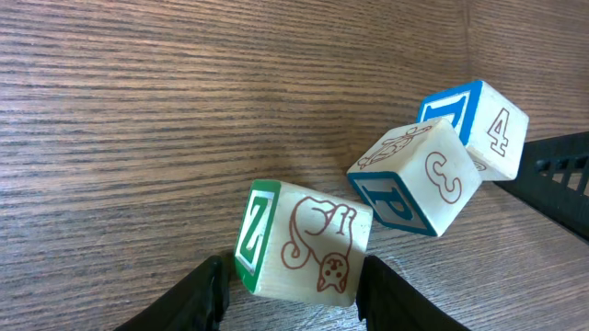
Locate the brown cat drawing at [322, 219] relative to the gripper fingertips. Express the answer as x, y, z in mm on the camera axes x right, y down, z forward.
(9, -19, -11)
